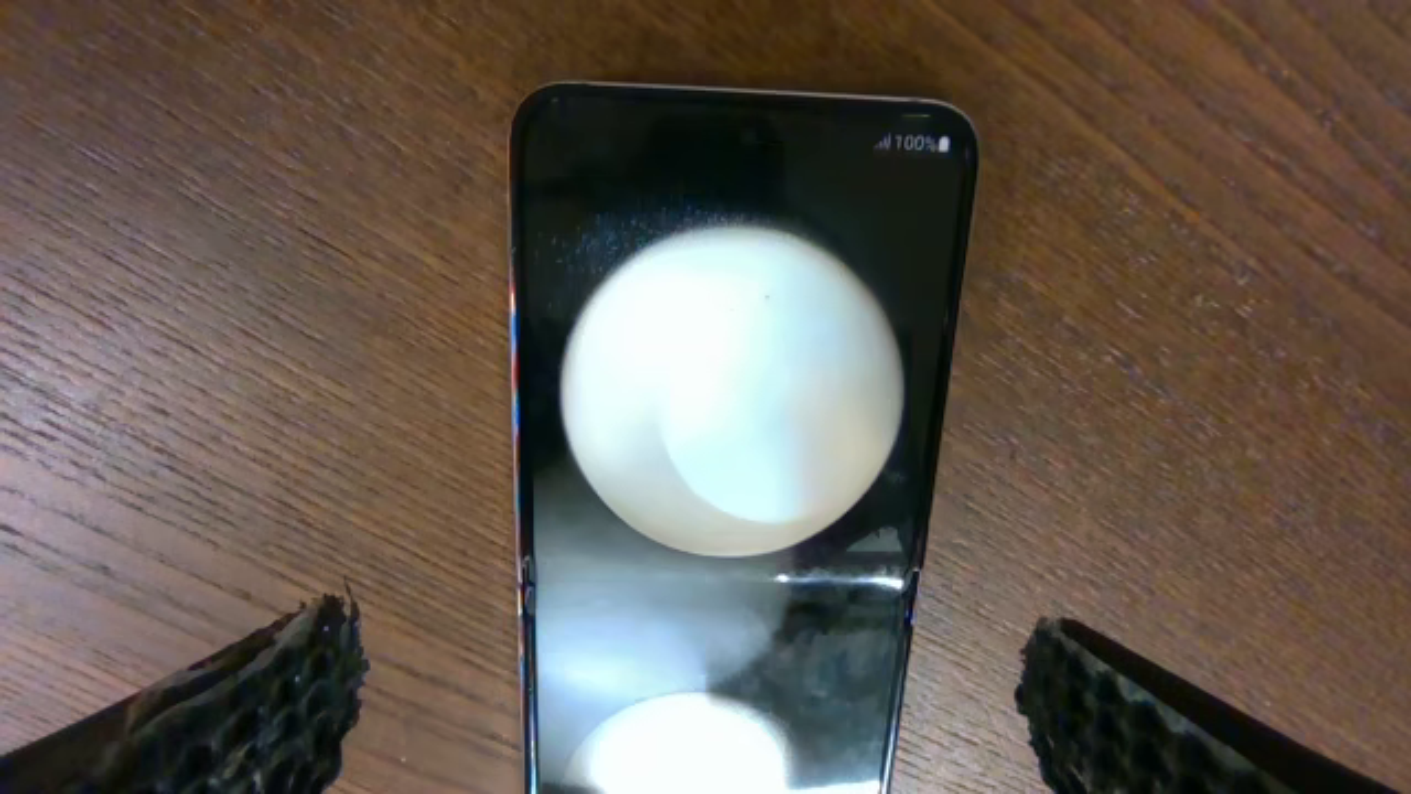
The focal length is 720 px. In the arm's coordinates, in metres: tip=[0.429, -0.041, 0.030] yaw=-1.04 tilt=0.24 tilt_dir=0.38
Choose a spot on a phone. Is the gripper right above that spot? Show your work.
Phone: at (722, 548)
Spot straight below the gripper: (695, 548)
Error right in the image ≈ 0.006 m
Error up in the image ≈ 0.000 m
Image right, in the arm's axes = (cos(yaw), sin(yaw)) = (cos(-1.04), sin(-1.04)) = (0.506, -0.862)
Image up, in the arm's axes = (-sin(yaw), cos(yaw)) = (0.862, 0.506)
Move = error right × image right + error up × image up = 0.006 × (0.506, -0.862) + 0.000 × (0.862, 0.506) = (0.003, -0.005) m
Goal = tip + move = (0.429, -0.041) + (0.003, -0.005) = (0.432, -0.046) m
Length of the move = √(0.003² + (-0.005)²) = 0.006 m
Lined up (within 0.02 m)? 0.006 < 0.02, so yes
